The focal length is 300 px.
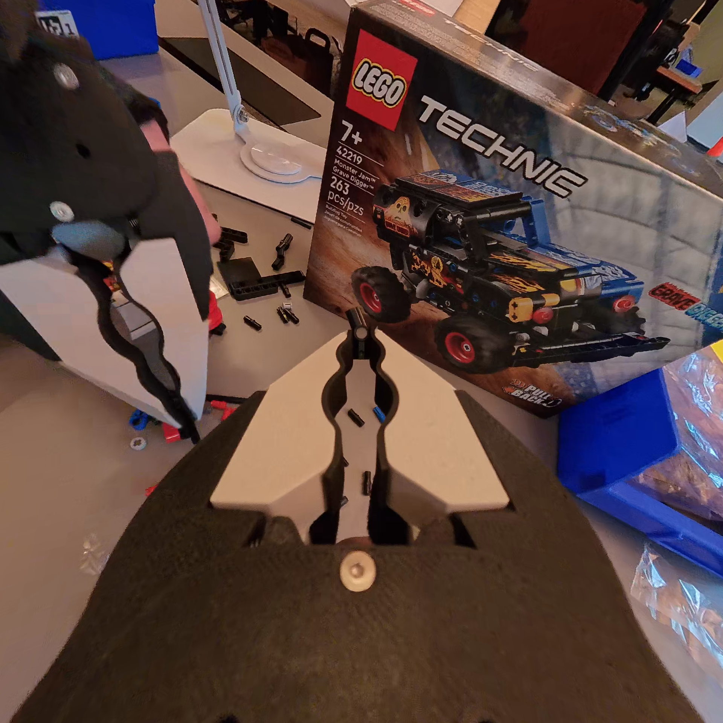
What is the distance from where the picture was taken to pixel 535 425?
28.8 centimetres

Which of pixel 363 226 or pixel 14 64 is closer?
pixel 14 64

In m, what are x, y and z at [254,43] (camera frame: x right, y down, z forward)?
(-0.690, -2.058, 1.961)

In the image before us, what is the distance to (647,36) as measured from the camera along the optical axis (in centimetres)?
73.4

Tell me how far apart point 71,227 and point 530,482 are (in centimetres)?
18.7

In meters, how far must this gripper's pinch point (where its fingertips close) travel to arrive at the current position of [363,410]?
0.110

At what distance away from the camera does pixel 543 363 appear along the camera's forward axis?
24.0cm

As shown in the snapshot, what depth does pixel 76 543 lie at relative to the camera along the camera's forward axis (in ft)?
0.528

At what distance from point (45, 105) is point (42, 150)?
0.014m

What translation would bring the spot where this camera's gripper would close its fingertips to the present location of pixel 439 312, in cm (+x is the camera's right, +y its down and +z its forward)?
(6.1, -2.4, 8.8)

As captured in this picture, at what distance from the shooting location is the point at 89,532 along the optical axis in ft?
0.541

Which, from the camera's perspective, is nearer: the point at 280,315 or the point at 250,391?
the point at 250,391

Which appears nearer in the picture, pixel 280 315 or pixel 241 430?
pixel 241 430

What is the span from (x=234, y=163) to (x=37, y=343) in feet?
1.068

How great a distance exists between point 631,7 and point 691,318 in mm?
1094

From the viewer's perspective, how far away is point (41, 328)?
4.88 inches

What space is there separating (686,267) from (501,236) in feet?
0.304

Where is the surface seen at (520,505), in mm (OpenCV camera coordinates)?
(33, 30, 64)

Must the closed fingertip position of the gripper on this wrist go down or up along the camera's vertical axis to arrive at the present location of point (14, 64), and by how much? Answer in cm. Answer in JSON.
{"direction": "up", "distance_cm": 7.7}

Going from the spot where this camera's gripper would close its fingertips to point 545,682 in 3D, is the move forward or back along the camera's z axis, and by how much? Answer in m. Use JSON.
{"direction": "back", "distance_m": 0.113}

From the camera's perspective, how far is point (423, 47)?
0.135 metres

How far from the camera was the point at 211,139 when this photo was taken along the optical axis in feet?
1.215

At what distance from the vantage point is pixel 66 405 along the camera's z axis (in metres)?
0.192

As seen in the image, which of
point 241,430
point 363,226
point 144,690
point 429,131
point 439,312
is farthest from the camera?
point 439,312

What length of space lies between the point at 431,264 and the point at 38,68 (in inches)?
7.57

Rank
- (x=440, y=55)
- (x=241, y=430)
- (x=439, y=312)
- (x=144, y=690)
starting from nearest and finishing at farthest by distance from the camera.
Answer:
1. (x=144, y=690)
2. (x=241, y=430)
3. (x=440, y=55)
4. (x=439, y=312)

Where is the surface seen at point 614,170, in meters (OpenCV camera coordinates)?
(0.118, -0.089, 0.141)
